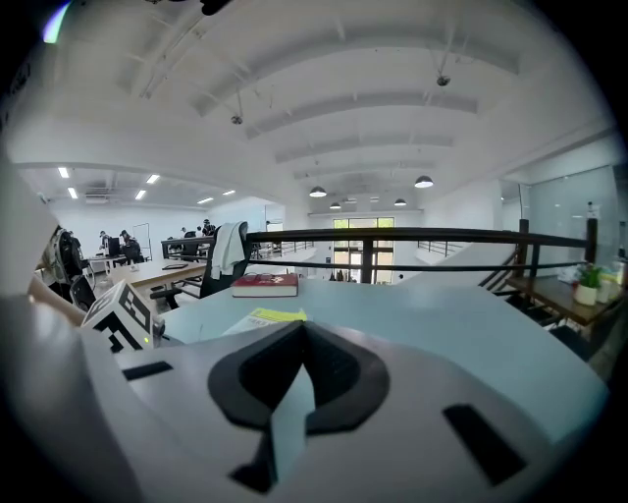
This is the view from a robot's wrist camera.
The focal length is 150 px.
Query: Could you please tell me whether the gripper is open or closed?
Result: The gripper's fingers appear to be partly open, with a gap between them.
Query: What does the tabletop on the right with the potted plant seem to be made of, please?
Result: It looks like wood.
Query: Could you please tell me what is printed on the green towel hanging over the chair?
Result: The towel is actually whitish, with no clear print.
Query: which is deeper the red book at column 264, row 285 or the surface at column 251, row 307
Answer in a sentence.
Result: In this photo, of the red book at column 264, row 285 and the surface at column 251, row 307, the more distant one is the red book at column 264, row 285.
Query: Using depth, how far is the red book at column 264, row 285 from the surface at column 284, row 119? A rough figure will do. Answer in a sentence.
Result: A straight line from the red book at column 264, row 285 to the surface at column 284, row 119 would be 3.9 meters long.
